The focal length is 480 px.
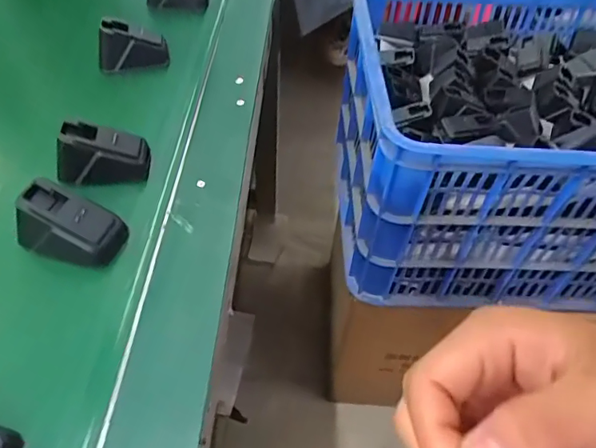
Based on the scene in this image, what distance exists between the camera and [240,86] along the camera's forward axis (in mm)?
477

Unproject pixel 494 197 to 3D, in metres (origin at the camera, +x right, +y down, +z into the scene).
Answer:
(0.223, -0.030, 0.550)

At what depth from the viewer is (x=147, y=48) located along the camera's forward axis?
48.9 centimetres

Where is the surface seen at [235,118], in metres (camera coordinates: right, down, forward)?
(-0.060, -0.100, 0.462)

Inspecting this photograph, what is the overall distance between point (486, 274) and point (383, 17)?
1.517 ft

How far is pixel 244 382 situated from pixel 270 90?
0.608m

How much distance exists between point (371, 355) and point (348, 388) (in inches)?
5.12

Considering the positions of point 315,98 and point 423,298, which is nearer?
point 423,298

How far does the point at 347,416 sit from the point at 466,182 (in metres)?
0.627

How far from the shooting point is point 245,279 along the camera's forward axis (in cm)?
120.3

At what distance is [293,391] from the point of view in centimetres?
100.2

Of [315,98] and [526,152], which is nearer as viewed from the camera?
[526,152]

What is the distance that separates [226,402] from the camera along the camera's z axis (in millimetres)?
970

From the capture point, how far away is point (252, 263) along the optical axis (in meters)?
1.208

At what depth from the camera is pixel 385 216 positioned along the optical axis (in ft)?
1.866

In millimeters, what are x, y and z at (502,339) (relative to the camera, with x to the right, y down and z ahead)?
(79, 45, 188)

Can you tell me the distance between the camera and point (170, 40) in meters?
0.618

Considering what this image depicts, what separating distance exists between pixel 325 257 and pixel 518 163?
768 mm

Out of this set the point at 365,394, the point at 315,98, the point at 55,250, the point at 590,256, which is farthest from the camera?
the point at 315,98

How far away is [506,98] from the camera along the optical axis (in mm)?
598

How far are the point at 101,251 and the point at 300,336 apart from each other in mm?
931

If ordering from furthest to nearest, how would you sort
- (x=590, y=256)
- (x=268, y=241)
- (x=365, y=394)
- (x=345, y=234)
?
(x=268, y=241)
(x=365, y=394)
(x=345, y=234)
(x=590, y=256)
